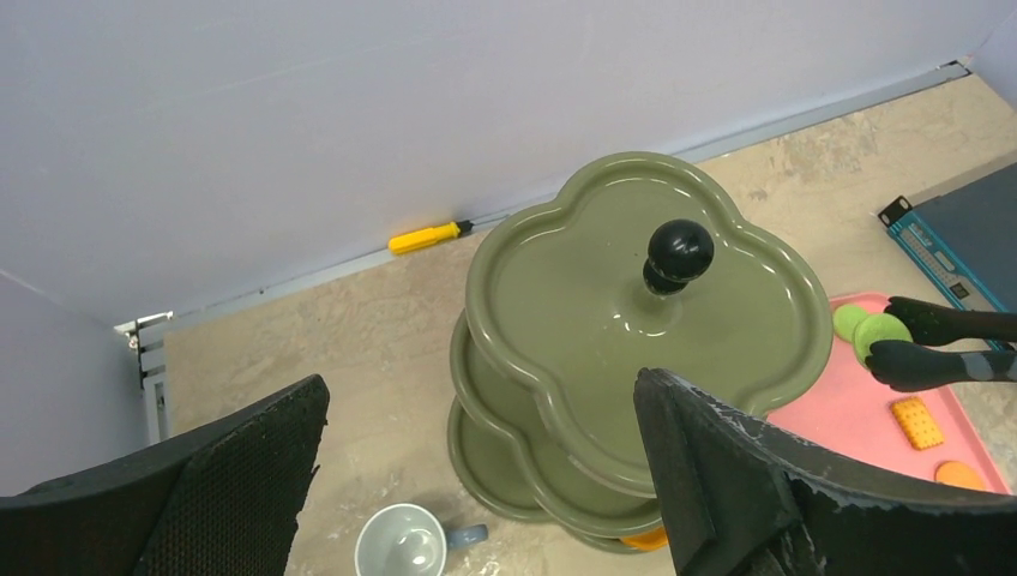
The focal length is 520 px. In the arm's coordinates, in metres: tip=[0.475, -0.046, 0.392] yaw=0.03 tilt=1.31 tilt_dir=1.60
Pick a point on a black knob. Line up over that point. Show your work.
Black knob: pixel (679, 252)
Where the gripper would land: (507, 505)
Offset right in the image ~ 0.081 m
Offset up in the image ~ 0.078 m
Image right, in the arm's axes = (cos(yaw), sin(yaw)) = (cos(0.03), sin(0.03)) = (1.000, 0.030)
Image up, in the arm's axes = (-sin(yaw), cos(yaw)) = (-0.030, 1.000)
Move = offset right * image right + offset up * image up = 0.081 * (1.000, 0.030) + 0.078 * (-0.030, 1.000) = (0.079, 0.080) m
New position = tip + move = (0.475, -0.046) + (0.079, 0.080) = (0.554, 0.034) m
Distance to move = sqrt(0.079**2 + 0.080**2) = 0.112 m
Lined up before the move (within 0.02 m)? 0.112 >= 0.02, so no
